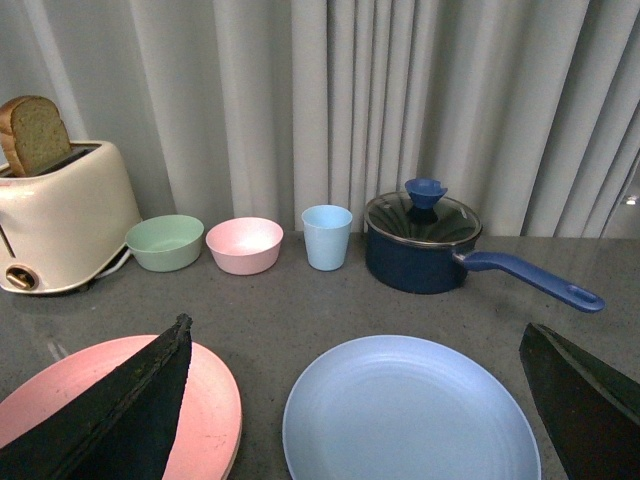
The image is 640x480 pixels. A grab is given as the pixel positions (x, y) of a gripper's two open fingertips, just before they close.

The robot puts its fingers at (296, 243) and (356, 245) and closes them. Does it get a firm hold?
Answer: Yes

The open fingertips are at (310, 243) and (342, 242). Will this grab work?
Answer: No

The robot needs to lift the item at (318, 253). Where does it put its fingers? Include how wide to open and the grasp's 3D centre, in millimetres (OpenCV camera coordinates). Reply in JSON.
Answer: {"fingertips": [[297, 242], [355, 243]], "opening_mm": 87, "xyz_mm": [9, -3, 594]}

